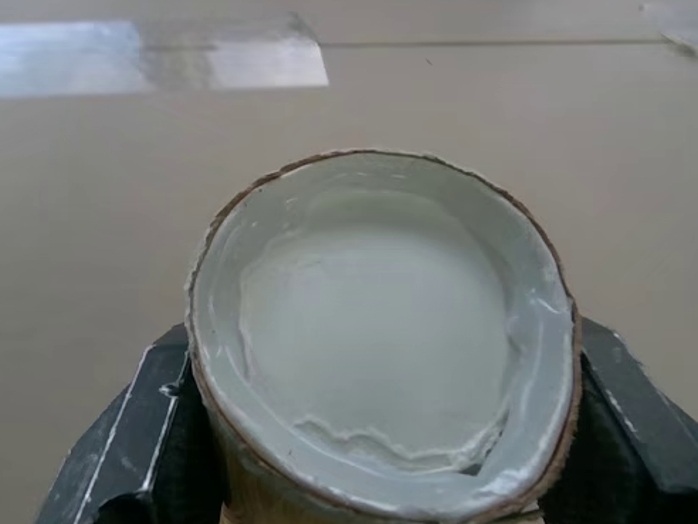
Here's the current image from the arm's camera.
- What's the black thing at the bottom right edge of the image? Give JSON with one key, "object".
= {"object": "gripper finger"}
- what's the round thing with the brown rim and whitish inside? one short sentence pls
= It looks like a round, cup-like container with a pale coating inside.
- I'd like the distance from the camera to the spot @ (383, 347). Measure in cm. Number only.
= 7.4
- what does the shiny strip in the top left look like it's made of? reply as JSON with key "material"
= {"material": "clear plastic tape"}
